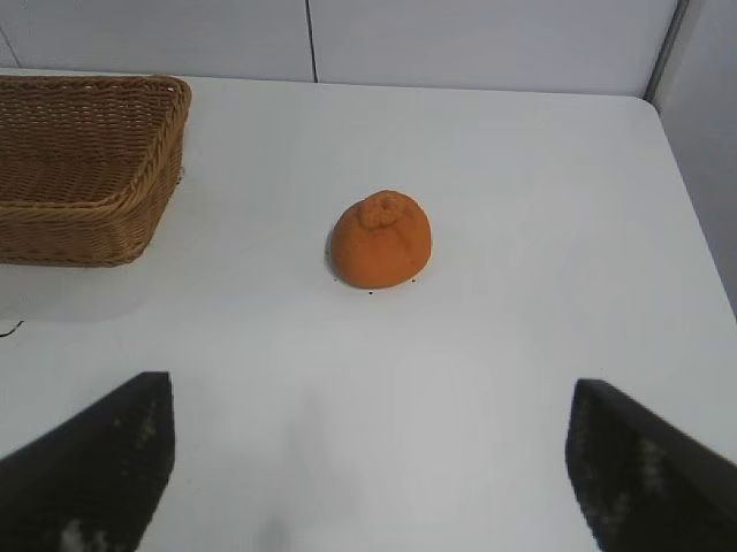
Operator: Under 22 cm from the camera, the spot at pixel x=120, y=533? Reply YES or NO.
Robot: YES
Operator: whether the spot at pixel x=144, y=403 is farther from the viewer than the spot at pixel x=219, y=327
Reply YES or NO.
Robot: NO
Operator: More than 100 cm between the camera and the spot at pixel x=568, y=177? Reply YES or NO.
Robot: NO
